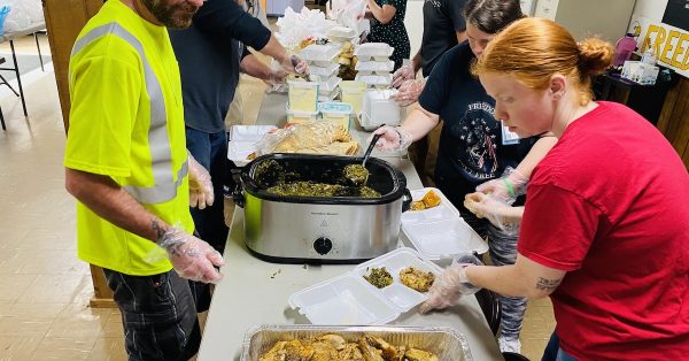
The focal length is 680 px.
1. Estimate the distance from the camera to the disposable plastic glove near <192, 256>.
Somewhere near 1.96 m.
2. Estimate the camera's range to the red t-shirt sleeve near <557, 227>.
Close to 1.62 m.
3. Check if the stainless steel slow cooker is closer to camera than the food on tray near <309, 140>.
Yes.
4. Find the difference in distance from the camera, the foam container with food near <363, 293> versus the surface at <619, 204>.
by 0.47 m
